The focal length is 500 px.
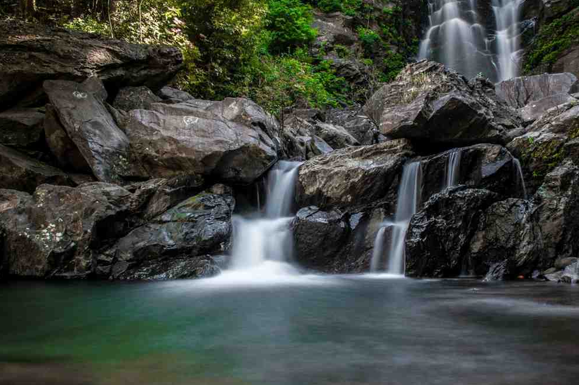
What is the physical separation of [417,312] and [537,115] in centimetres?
919

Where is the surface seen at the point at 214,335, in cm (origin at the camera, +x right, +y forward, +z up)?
(-84, 574, -161)

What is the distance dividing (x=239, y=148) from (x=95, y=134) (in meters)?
3.27

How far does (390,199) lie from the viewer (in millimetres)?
11338

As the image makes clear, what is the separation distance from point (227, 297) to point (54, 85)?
24.4ft

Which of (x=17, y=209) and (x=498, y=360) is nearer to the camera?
(x=498, y=360)

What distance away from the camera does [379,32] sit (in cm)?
2602

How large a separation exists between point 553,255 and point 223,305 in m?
6.31

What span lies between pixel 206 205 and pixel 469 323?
6528 millimetres

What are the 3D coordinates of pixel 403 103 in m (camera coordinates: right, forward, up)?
(3.39, 14.73, 2.64)

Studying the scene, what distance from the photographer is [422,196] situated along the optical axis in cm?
1100

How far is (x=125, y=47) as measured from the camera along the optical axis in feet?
43.8

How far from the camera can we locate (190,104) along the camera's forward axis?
13.8m

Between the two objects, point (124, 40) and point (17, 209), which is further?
point (124, 40)

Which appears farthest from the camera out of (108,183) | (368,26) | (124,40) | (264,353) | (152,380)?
(368,26)

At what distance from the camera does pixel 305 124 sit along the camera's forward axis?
16.7 metres

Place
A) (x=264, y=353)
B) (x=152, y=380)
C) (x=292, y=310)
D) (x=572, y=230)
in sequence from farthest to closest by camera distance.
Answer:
(x=572, y=230) → (x=292, y=310) → (x=264, y=353) → (x=152, y=380)

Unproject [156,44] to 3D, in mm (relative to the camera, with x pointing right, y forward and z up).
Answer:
(-3700, 14291, 4156)

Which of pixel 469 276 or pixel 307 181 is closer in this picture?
pixel 469 276

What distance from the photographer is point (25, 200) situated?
10.7 m

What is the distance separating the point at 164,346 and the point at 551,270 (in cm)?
730

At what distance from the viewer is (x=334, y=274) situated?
34.4 ft

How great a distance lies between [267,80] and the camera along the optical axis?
18.1 metres
